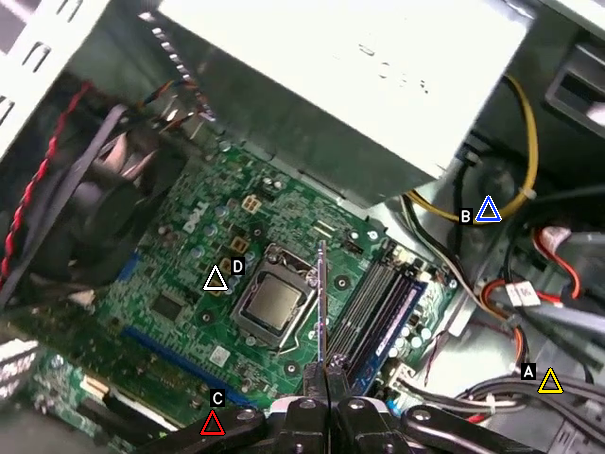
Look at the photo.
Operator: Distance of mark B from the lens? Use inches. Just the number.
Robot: 12
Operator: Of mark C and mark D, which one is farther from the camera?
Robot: mark D
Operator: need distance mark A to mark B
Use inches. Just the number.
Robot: 5
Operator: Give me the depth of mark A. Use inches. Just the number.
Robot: 9
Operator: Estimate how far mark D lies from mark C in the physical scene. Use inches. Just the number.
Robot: 8
